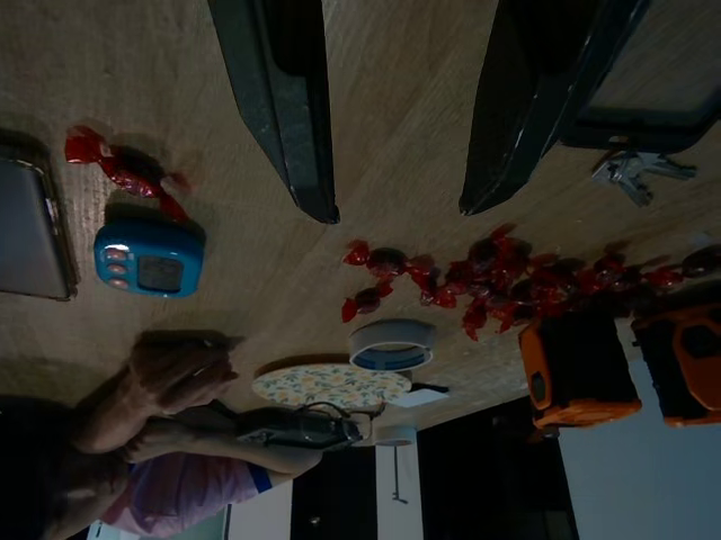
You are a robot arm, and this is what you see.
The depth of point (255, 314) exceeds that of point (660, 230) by 89 mm.
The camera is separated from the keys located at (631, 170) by 223 mm.
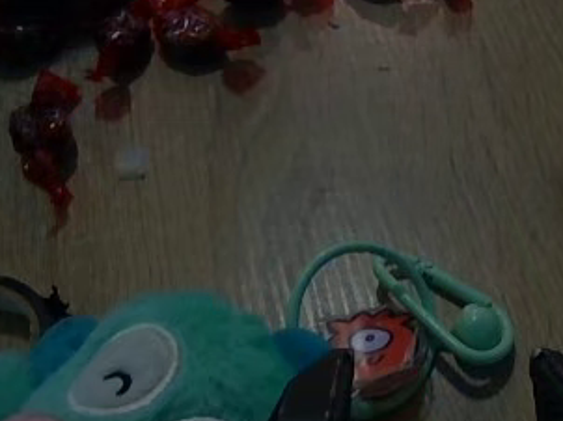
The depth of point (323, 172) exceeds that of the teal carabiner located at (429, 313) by 46 mm.
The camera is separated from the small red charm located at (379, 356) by 178 mm.
